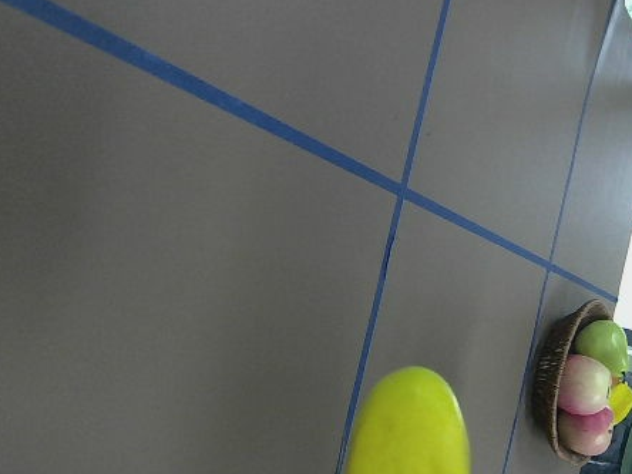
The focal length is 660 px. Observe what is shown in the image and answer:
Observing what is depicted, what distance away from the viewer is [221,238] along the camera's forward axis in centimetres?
40.4

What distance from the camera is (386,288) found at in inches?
22.05

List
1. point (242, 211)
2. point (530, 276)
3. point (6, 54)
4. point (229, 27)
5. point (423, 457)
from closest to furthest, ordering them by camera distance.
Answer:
point (423, 457)
point (6, 54)
point (229, 27)
point (242, 211)
point (530, 276)

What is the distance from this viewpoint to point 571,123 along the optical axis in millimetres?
846

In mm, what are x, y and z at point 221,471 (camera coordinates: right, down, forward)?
(-63, 156, 434)

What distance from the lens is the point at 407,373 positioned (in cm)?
19.9

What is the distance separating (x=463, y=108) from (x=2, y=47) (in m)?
0.428

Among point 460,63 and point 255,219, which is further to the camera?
point 460,63

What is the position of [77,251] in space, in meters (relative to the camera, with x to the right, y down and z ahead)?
(-0.118, 0.007, 0.330)

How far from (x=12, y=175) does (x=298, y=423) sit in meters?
0.283

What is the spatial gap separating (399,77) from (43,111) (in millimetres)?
300

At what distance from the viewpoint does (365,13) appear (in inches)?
18.98

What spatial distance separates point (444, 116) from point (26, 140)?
0.387 m

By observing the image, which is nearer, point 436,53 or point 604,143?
point 436,53

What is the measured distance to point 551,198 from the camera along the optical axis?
835 millimetres

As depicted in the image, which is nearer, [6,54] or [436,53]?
[6,54]

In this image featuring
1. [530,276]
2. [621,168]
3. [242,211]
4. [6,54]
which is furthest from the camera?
[621,168]

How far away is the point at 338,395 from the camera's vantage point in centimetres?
52.6

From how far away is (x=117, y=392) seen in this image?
1.181ft

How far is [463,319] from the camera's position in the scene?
68.7 centimetres

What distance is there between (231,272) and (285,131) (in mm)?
99

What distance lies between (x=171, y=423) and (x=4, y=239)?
0.154 metres

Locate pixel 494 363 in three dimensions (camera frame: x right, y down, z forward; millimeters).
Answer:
(211, 150, 771)
